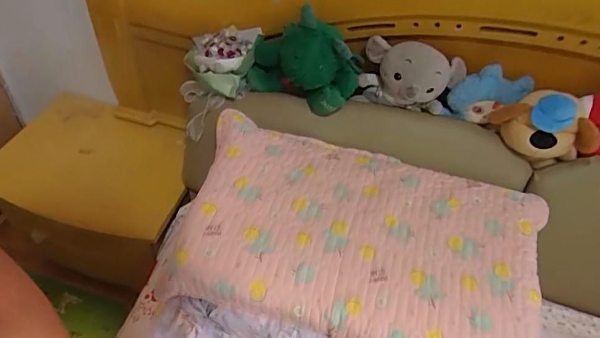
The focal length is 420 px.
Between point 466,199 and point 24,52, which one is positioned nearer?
point 466,199

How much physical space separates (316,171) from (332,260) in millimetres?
211

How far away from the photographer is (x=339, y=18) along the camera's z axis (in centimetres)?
92.5

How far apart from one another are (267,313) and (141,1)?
83.1cm

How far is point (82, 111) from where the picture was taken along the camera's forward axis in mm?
1289

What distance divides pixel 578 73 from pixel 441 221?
44.4 cm

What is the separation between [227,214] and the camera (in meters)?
0.759

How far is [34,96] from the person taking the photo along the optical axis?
142.6cm

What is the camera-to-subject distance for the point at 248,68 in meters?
0.978

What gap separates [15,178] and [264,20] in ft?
3.097

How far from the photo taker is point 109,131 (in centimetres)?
126.2

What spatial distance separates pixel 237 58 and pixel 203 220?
403mm

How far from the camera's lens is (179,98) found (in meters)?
1.227

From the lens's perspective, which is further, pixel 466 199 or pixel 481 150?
pixel 481 150

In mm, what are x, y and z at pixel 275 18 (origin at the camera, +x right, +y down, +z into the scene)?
(-58, -337, 961)

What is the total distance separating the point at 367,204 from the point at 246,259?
25.5 centimetres

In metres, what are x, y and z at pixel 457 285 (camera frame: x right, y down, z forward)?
(0.268, 0.200, 0.722)

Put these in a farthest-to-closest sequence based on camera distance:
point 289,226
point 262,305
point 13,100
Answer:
point 13,100 → point 289,226 → point 262,305

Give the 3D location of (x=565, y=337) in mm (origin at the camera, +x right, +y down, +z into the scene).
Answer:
(598, 383, 964)

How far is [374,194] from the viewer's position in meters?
0.832

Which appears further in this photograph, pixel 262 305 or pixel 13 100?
pixel 13 100

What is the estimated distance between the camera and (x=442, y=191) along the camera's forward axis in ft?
2.813

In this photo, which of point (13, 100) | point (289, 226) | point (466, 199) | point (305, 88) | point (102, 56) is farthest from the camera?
point (13, 100)
